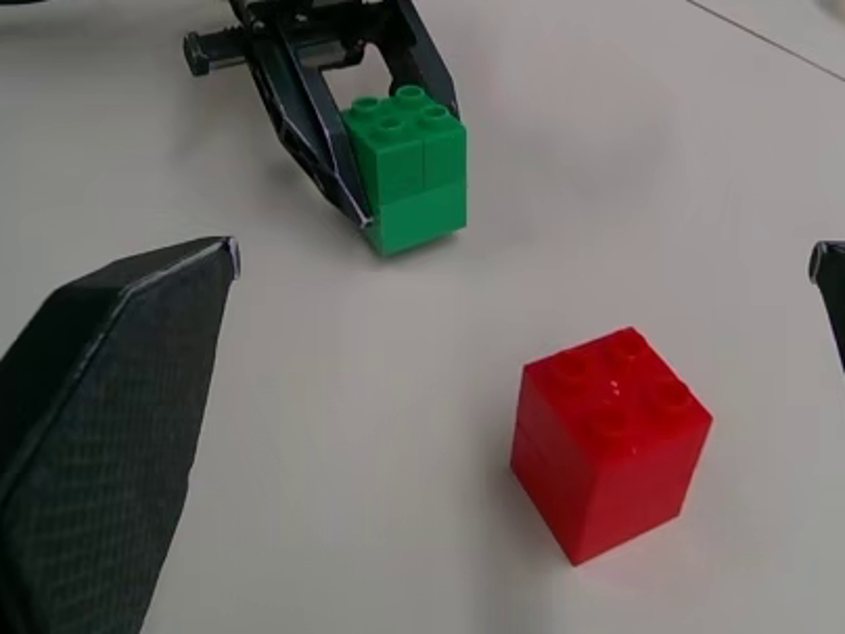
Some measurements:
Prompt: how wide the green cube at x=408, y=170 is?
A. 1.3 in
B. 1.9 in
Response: A

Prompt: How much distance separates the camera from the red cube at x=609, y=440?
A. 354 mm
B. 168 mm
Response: B

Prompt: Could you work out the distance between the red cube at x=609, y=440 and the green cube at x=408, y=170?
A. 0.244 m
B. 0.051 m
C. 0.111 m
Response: C

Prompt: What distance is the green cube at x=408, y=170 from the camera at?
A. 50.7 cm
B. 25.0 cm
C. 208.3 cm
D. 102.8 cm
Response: B

